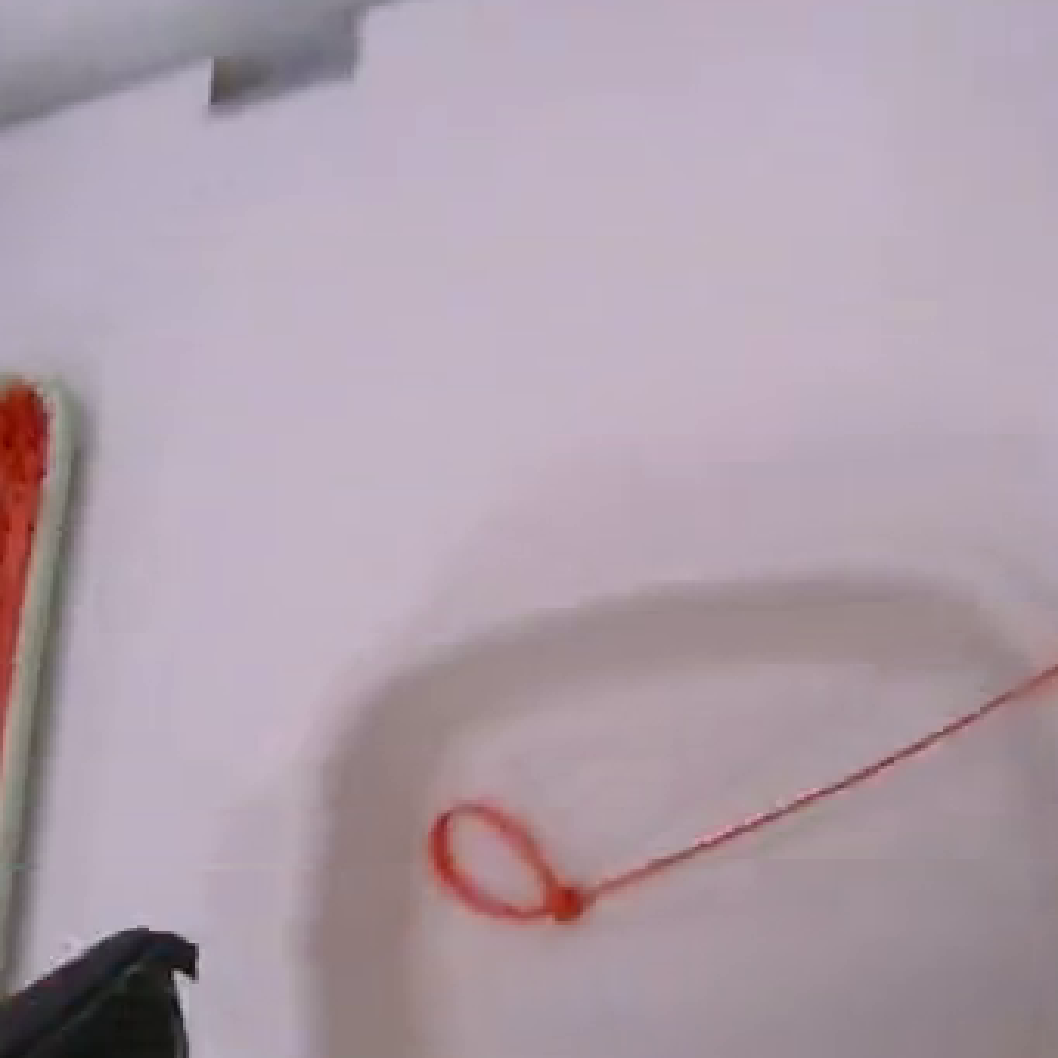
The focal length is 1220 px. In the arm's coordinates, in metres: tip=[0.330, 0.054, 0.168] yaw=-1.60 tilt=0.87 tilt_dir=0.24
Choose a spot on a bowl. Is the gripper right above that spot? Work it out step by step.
Bowl: at (882, 1013)
Where the gripper would land: (979, 1019)
Gap right in the image ≈ -0.022 m
Gap up in the image ≈ 0.001 m
Image right, in the arm's axes = (cos(yaw), sin(yaw)) = (cos(-1.60), sin(-1.60)) = (-0.029, -1.000)
Image up, in the arm's axes = (-sin(yaw), cos(yaw)) = (1.000, -0.029)
Move = gap right × image right + gap up × image up = -0.022 × (-0.029, -1.000) + 0.001 × (1.000, -0.029) = (0.002, 0.022) m
New position = tip + move = (0.330, 0.054) + (0.002, 0.022) = (0.332, 0.076) m
Distance to move = √(0.002² + 0.022²) = 0.022 m
Lined up (within 0.02 m)? 0.022 ≥ 0.02, so no
